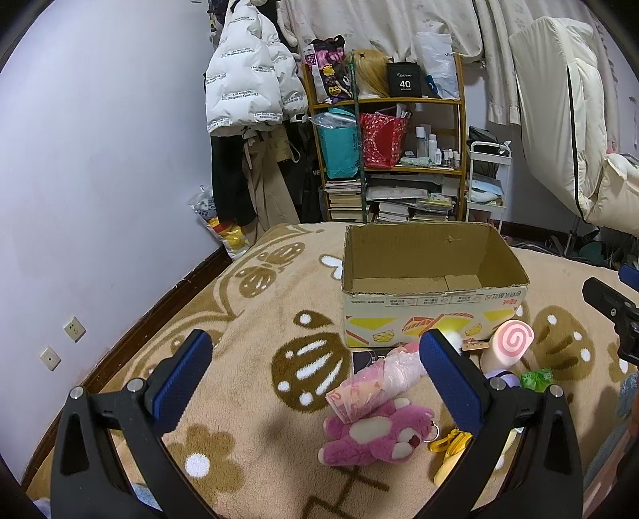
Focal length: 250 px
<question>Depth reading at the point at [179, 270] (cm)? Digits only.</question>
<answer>115.4</answer>
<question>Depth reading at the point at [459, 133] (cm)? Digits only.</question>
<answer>88.4</answer>
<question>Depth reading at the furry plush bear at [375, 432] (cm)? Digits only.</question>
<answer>19.5</answer>
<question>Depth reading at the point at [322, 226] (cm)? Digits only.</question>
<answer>66.0</answer>
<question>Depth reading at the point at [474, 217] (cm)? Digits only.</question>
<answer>114.0</answer>
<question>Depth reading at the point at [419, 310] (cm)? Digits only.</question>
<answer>25.8</answer>
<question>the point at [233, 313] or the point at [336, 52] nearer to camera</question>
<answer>point at [233, 313]</answer>
